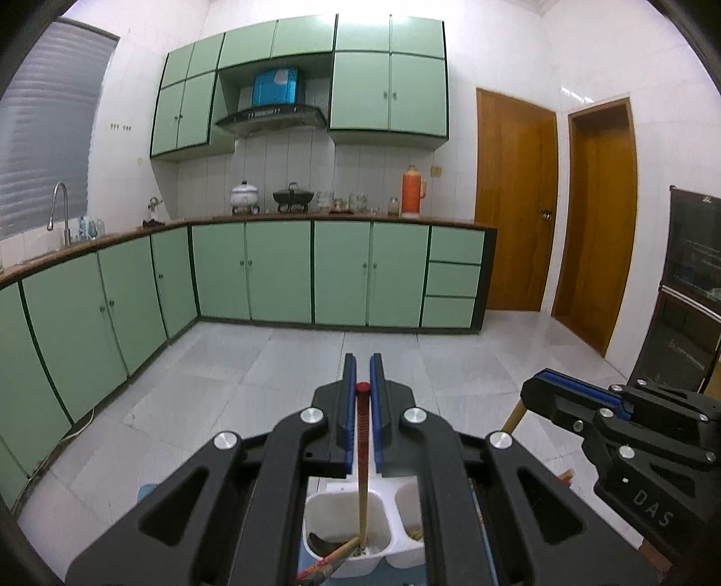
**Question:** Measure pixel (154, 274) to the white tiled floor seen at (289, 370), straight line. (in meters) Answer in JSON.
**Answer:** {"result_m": 1.01}

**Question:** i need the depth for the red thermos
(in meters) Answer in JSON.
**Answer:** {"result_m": 1.63}

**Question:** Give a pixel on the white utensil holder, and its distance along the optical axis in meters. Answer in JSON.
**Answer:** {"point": [347, 532], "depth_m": 0.18}

